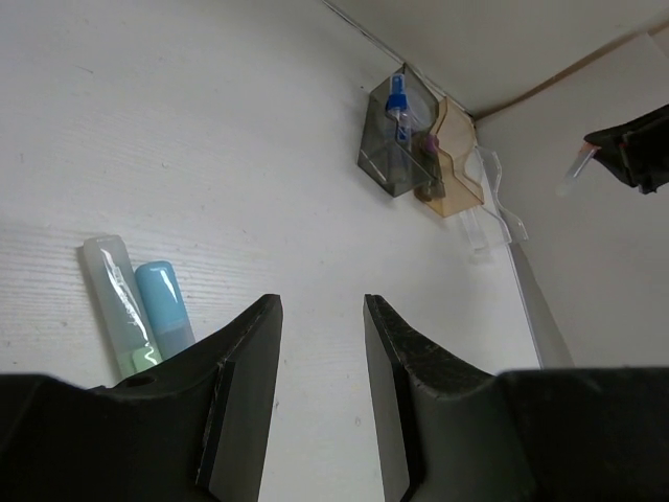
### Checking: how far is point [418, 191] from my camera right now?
About 57.0 centimeters from the camera.

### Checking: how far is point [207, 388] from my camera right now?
About 6.8 centimeters from the camera.

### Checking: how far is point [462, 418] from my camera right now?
About 4.4 centimeters from the camera.

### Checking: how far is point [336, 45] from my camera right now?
About 55.0 centimeters from the camera.

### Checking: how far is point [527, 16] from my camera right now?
About 66.7 centimeters from the camera.

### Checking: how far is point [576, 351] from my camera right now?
About 73.9 centimeters from the camera.

